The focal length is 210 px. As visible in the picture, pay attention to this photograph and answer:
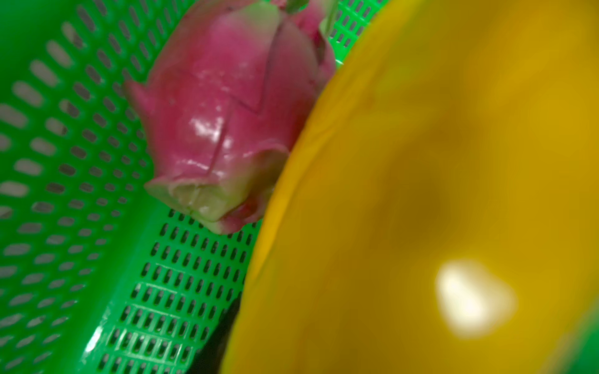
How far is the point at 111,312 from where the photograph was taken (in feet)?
0.388

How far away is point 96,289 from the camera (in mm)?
113

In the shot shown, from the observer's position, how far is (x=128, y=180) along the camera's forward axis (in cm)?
11.2

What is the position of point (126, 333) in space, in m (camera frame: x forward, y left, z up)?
(0.119, 0.091, -0.077)

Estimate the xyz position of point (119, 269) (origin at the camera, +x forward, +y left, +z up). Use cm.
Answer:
(12.1, 9.6, -4.4)

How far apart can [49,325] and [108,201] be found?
0.056 metres

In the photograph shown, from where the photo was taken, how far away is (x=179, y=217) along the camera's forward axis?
137mm

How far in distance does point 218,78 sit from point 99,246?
10.3 cm

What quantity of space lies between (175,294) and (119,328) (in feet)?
0.103

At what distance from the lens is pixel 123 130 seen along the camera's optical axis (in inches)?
3.84

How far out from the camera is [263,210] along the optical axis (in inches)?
3.87

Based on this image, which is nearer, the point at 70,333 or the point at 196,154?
the point at 196,154

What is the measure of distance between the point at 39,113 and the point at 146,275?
94 millimetres

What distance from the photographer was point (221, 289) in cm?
13.7

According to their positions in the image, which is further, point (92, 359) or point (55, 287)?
point (92, 359)

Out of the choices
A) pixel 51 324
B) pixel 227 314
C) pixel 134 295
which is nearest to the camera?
pixel 227 314

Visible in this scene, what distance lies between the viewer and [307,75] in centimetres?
9.1

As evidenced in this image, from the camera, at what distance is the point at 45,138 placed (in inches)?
2.69

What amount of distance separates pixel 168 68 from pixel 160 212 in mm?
86

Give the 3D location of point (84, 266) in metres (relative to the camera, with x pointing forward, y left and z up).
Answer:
(0.102, 0.099, -0.035)

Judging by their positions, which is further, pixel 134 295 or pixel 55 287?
pixel 134 295

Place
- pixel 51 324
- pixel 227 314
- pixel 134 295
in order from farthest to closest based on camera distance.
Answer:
pixel 134 295
pixel 51 324
pixel 227 314
